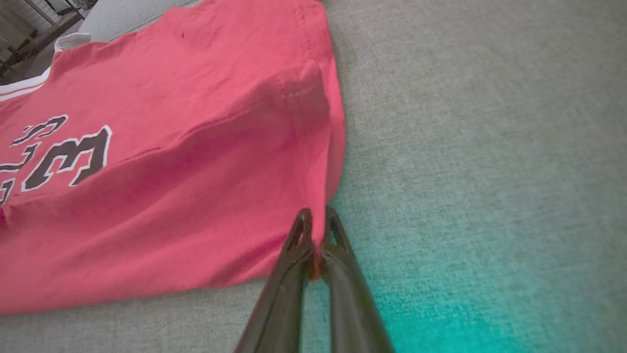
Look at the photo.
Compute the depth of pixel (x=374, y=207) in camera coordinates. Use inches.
3.8

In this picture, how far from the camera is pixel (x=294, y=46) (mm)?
137

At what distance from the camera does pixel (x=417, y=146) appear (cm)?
10.4

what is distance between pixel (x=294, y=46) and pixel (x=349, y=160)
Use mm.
80

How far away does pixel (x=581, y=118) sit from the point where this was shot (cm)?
9.2

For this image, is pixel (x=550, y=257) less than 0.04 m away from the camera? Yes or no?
No.

